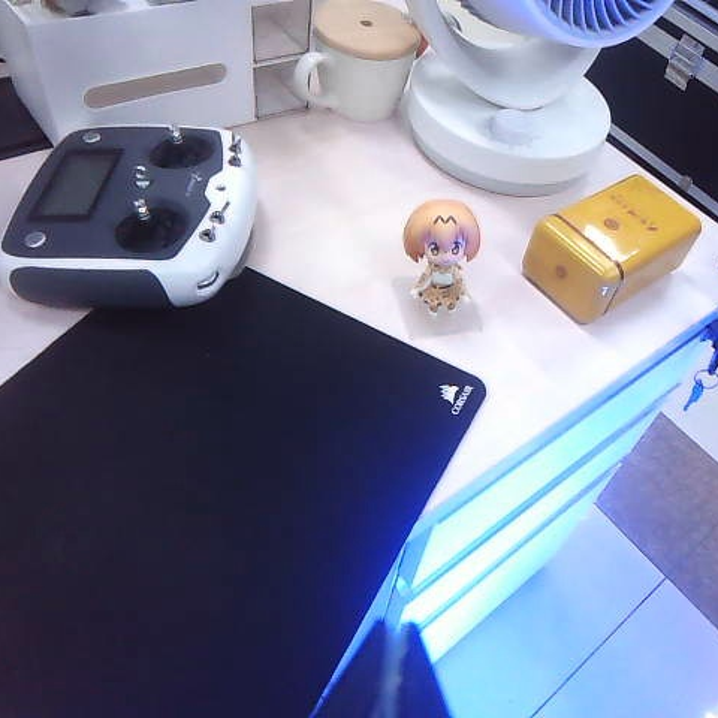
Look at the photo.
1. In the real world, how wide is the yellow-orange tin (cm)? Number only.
8.8
